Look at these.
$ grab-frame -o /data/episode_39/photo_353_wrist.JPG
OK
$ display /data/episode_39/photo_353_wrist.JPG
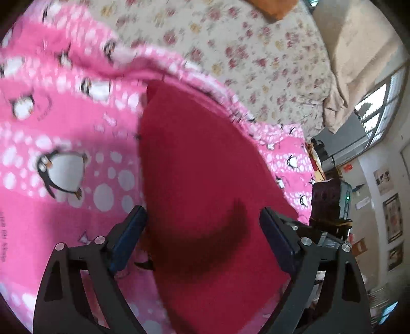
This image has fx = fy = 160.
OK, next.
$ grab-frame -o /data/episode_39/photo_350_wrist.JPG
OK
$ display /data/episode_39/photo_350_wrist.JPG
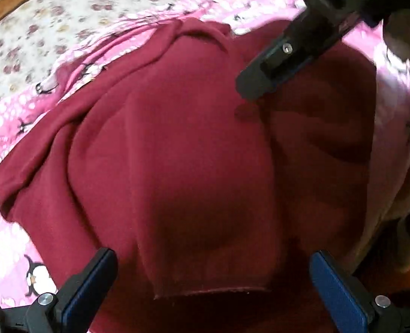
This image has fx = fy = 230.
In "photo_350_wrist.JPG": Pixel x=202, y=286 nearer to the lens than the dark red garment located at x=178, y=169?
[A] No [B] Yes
B
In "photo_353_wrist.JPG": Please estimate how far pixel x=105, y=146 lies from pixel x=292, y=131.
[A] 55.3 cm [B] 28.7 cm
A
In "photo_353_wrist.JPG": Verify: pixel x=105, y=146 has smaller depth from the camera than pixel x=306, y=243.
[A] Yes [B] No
B
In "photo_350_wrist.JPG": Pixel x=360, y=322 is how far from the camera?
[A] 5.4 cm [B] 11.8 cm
A
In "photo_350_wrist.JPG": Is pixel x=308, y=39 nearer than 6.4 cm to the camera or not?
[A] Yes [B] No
B
